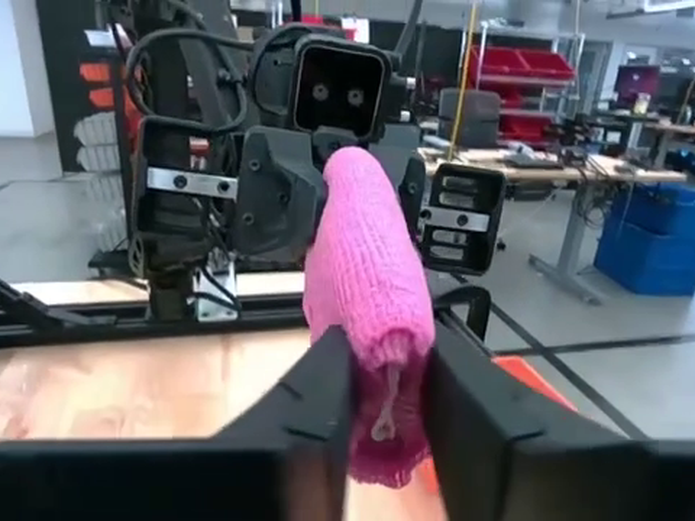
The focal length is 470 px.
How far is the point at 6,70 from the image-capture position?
4.375 meters

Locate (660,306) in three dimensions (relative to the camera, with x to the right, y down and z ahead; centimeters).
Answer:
(186.5, 27.2, 280.4)

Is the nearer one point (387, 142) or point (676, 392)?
point (387, 142)

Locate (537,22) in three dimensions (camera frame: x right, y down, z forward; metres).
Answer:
(1.853, -2.321, 4.597)

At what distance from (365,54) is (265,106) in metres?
0.079

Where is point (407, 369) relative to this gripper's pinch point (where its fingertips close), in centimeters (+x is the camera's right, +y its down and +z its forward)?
(0.4, 0.2, -1.5)

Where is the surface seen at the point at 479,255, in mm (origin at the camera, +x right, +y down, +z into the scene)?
(70, -3, 249)

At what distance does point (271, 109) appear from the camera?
0.924 ft

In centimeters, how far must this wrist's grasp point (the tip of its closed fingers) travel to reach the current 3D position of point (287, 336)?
51.4

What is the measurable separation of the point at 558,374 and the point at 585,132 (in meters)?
2.405

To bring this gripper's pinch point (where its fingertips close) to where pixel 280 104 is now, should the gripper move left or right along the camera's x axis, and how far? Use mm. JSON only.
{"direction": "left", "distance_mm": 48}

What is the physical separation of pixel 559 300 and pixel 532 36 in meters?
2.993

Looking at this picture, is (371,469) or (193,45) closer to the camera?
(371,469)

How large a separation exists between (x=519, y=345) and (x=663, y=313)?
107.4 cm

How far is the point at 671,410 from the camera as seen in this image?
190.4 cm

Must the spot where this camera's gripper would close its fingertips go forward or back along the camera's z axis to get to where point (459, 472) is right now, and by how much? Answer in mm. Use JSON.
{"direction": "back", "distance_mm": 34}

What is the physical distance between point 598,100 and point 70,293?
17.715ft

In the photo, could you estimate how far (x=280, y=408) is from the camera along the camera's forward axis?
66 mm

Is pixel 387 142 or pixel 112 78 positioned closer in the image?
pixel 387 142

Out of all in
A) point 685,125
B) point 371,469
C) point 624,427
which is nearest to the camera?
point 371,469

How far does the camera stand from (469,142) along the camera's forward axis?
313.0 centimetres

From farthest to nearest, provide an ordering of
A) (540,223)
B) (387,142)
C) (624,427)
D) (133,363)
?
1. (540,223)
2. (624,427)
3. (133,363)
4. (387,142)

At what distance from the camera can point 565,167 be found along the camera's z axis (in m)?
2.756

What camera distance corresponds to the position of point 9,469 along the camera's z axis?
0.114ft

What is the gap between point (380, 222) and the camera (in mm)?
122

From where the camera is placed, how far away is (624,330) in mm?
2501

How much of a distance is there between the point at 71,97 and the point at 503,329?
3529mm
